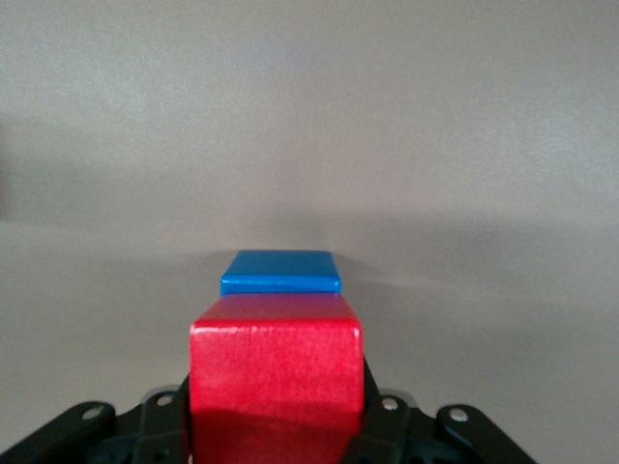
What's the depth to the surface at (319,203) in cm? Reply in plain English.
19.3 cm, roughly.
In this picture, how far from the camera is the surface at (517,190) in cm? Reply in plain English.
Close to 19.3 cm.
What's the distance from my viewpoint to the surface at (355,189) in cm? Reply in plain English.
It's roughly 19.2 cm from the lens.
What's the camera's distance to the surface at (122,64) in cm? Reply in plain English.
Estimated at 18.1 cm.
